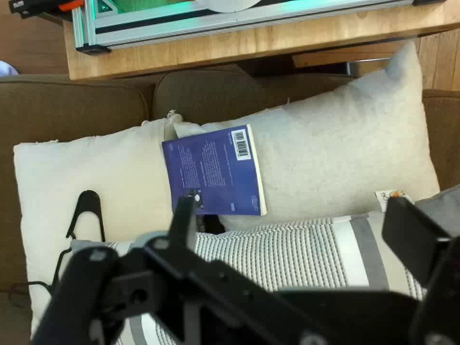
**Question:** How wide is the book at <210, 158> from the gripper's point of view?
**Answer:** 15.5 cm

